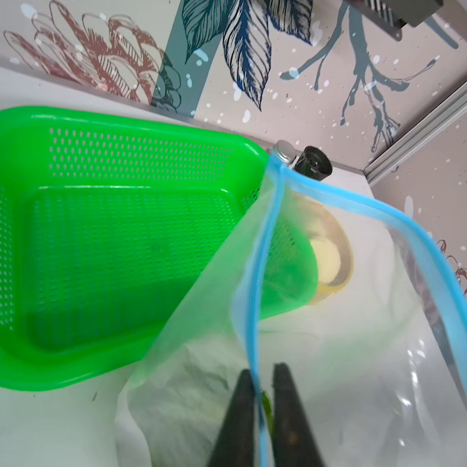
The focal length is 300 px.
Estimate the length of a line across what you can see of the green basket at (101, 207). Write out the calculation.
Actual size ≈ 27.0 cm
Edge pixels: (84, 379), (119, 117)
Size in pixels = √((119 − 84)² + (379 − 117)²) = 264 px
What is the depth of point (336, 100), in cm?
71.0
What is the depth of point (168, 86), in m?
0.568
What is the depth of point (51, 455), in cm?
26.5
